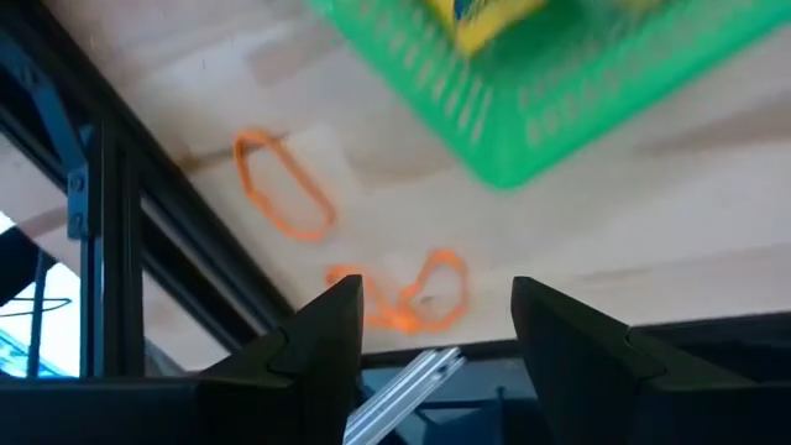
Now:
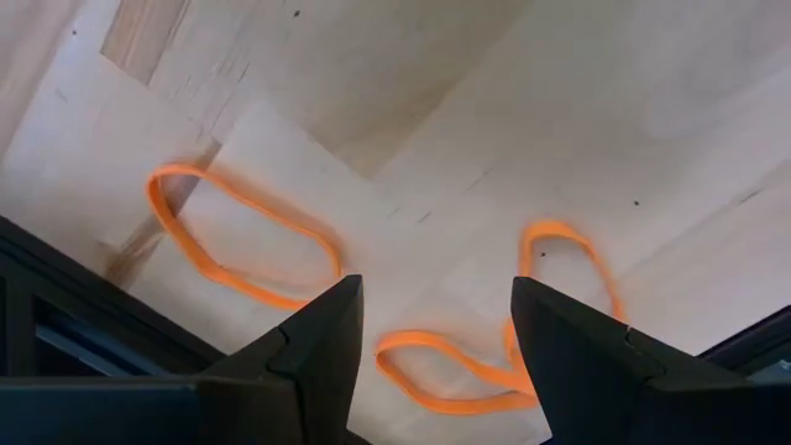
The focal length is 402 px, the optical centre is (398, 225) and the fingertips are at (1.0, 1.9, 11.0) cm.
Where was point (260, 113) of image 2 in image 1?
[320, 133]
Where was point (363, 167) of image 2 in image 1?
[367, 187]
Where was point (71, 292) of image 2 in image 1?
[158, 170]
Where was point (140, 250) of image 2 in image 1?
[209, 161]
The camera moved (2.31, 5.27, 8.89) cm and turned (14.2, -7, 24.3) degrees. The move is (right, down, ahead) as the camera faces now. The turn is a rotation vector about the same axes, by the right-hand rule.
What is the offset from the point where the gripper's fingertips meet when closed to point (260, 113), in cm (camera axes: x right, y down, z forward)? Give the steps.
Same point in image 1: (320, 133)
Lens distortion: small
Without the rotation = (320, 133) rotated by (-14.2, 7, -24.3) degrees = (360, 261)
Disparity in y = 261 - 113 = 148 px
Pixels from centre = 261 - 225 = 36 px
Depth = (focal length · move down - pixels from centre · move ahead) / disparity = (402 · 5.27 - 36 · 8.89) / 148 = (2118.54 - 320.04) / 148 = 1798.5 / 148 = 12.2 cm
Right of the camera = (x - centre x) · depth / focal length = (260 - 398) · 12.2 / 402 = -4.2 cm
Down from the camera = (y - centre y) · depth / focal length = (113 - 225) · 12.2 / 402 = -3.4 cm
Offset = (right, down, depth) - fingertips = (-4.2, -3.4, 12.2) - (1.0, 1.9, 11.0) = (-5.2, -5.3, 1.2) cm
Between the fingers? no
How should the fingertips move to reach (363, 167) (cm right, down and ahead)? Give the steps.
Same point in image 1: (367, 187)
Lens distortion: small
Without the rotation = (367, 187) rotated by (-14.2, 7, -24.3) degrees = (423, 290)
Disparity in y = 290 - 167 = 123 px
Pixels from centre = 290 - 225 = 65 px
Depth = (focal length · move down - pixels from centre · move ahead) / disparity = (402 · 5.27 - 65 · 8.89) / 123 = (2118.54 - 577.85) / 123 = 1540.69 / 123 = 12.5 cm
Right of the camera = (x - centre x) · depth / focal length = (363 - 398) · 12.5 / 402 = -1.1 cm
Down from the camera = (y - centre y) · depth / focal length = (167 - 225) · 12.5 / 402 = -1.8 cm
Offset = (right, down, depth) - fingertips = (-1.1, -1.8, 12.5) - (1.0, 1.9, 11.0) = (-2.1, -3.7, 1.5) cm
Between the fingers? no
